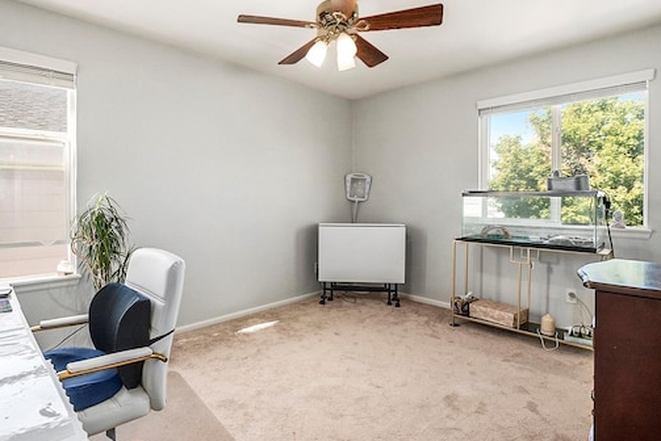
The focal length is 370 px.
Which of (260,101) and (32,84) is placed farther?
(260,101)

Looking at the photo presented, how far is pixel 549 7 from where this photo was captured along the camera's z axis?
2.59m

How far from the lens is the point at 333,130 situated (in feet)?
15.4

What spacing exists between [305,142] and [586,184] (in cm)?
271

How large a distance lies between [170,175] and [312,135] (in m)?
1.88

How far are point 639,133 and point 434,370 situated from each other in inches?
98.1

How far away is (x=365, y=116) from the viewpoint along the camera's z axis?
482cm

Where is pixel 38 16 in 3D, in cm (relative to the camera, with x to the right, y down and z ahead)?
(-203, -142, 231)

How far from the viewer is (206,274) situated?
340 centimetres

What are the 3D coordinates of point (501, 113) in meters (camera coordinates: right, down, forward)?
(1.68, -1.07, 3.78)

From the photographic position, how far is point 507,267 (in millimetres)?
3763

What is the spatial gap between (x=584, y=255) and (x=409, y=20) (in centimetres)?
250

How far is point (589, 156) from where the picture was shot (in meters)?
3.37

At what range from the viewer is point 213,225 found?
343 cm

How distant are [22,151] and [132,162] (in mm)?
710

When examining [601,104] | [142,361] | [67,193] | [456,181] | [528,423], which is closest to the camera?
[142,361]

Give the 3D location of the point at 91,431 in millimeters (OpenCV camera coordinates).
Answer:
(-858, 752, 1273)

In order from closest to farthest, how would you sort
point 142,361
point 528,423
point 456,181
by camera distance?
point 142,361 → point 528,423 → point 456,181

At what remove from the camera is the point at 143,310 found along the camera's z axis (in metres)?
1.47

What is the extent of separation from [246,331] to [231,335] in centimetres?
15

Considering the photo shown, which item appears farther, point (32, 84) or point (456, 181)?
point (456, 181)

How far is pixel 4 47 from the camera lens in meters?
2.17
